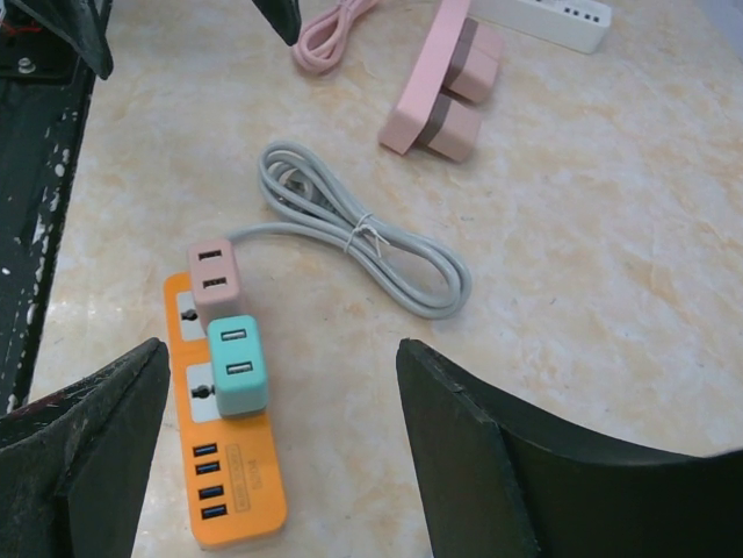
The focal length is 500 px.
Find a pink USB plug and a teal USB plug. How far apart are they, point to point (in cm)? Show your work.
Pink USB plug: pixel (214, 276), depth: about 26.7 cm
Teal USB plug: pixel (235, 349), depth: about 24.7 cm
Offset in the image plane: about 3.9 cm
Depth offset = 26.7 - 24.7 = 2.0 cm
Distance = sqrt(offset in the image plane^2 + depth offset^2) = sqrt(3.9^2 + 2.0^2) = 4.4 cm
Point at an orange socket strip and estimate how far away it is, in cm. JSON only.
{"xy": [235, 488], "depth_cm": 25.7}
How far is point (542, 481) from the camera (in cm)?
6.5
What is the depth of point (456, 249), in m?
0.389
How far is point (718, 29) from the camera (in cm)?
59.8
